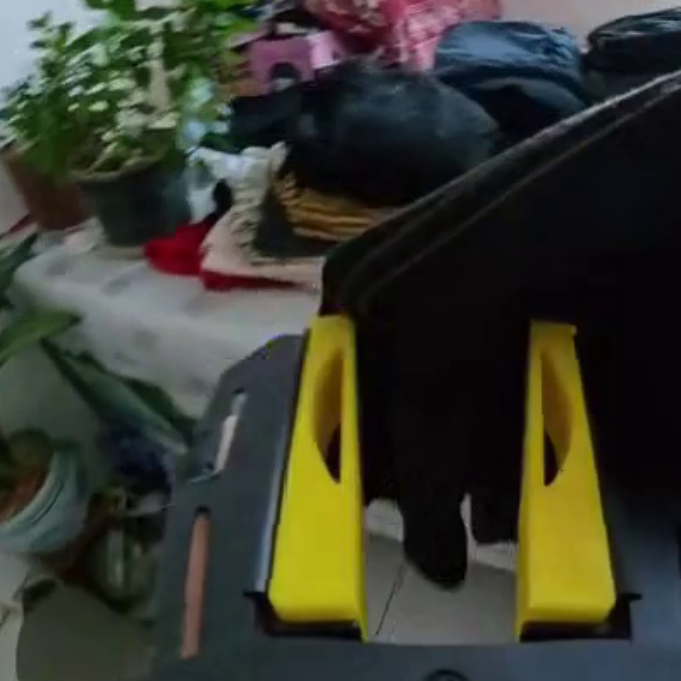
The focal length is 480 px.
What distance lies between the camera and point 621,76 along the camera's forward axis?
943mm

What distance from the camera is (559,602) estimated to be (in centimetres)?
5.8

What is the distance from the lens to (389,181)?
0.886 meters

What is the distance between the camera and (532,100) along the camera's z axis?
1061mm
